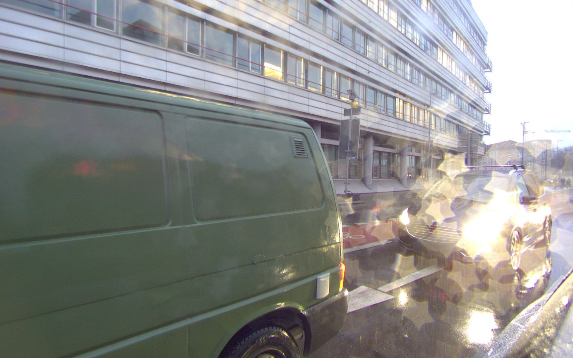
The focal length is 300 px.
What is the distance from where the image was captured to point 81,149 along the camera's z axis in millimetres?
1199

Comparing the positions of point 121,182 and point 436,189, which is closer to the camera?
point 121,182

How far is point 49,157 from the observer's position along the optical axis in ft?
3.30

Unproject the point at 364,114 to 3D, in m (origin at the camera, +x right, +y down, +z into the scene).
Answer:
(5.38, -3.86, 19.51)

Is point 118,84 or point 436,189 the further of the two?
point 436,189

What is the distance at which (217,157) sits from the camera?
142 cm

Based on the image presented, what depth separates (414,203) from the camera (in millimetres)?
5770

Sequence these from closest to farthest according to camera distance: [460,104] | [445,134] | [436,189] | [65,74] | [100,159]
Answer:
[100,159], [65,74], [436,189], [445,134], [460,104]

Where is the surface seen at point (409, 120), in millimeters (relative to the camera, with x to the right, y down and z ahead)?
(10470, -4364, 24389)

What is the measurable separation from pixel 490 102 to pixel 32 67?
183 ft

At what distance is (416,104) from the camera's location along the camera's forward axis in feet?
84.8

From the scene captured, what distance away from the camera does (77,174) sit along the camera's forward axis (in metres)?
1.04

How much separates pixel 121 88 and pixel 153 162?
36cm

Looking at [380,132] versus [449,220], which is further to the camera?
[380,132]

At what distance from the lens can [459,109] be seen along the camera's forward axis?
110 feet

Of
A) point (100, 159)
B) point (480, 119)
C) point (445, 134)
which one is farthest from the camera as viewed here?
point (480, 119)

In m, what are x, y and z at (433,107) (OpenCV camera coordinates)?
(14.13, -6.13, 27.82)

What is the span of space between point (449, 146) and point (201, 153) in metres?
35.9

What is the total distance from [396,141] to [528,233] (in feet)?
70.7

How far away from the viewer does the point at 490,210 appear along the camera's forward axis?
4802 mm

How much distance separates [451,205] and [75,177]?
5.63 metres

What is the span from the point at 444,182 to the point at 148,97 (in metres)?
6.69

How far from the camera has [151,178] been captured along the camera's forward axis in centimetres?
121
